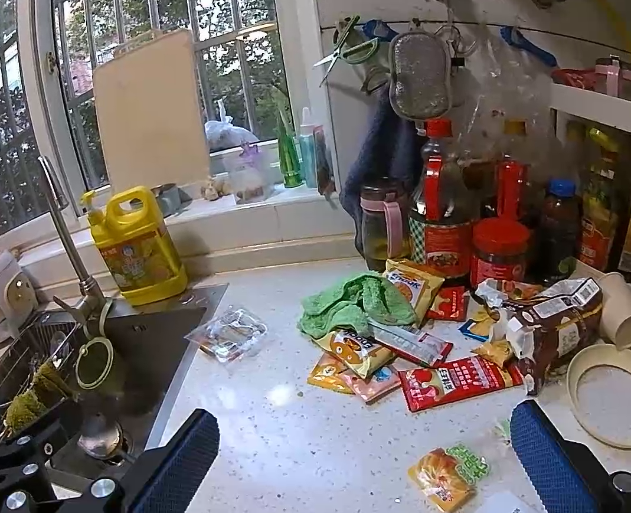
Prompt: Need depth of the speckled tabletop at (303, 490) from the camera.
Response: Estimated at 29.6 centimeters.

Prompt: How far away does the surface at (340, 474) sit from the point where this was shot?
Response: About 30.4 centimeters from the camera.

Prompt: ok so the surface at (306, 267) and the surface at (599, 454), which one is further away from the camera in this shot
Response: The surface at (306, 267) is further.

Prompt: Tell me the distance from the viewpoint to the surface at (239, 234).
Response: Estimated at 68.8 centimeters.

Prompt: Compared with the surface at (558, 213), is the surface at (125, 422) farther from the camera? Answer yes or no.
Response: Yes

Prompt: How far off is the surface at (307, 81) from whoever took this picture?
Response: About 67.2 centimeters from the camera.

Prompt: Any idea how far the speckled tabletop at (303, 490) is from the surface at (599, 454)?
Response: Around 30.6 centimeters, point to point.

